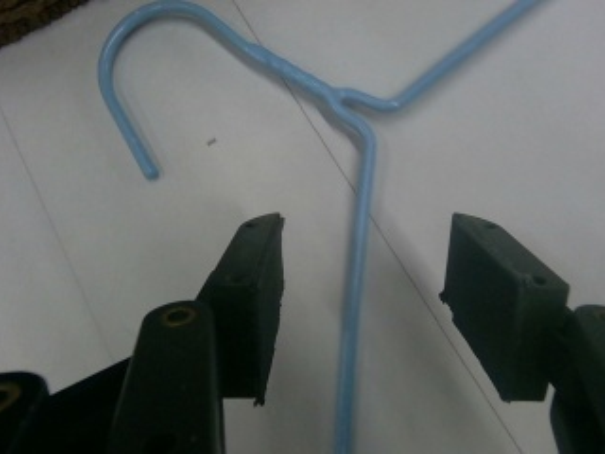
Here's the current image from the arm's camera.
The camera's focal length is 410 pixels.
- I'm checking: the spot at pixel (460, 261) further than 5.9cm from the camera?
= yes
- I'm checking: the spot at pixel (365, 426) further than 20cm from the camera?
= no
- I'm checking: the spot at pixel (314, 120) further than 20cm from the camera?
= no
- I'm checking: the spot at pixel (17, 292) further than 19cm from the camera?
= no
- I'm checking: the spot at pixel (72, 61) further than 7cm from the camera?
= yes
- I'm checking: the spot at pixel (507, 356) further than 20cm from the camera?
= no
